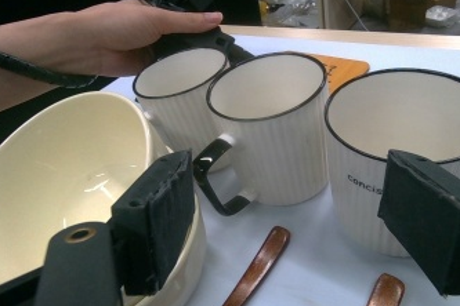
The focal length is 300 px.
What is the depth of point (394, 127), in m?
0.22
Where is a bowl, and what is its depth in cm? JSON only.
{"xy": [50, 181], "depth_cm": 19.7}
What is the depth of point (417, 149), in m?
0.22
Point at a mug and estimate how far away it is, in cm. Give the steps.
Pixel: (265, 95)
Edges: (260, 55), (260, 201)
Apparent size = 201 - 55 = 146 px
Physical size ≈ 11.9 cm
Depth = focal length × physical size / apparent size = 300 × 11.9 / 146 = 24.5 cm
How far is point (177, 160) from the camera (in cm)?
9.0
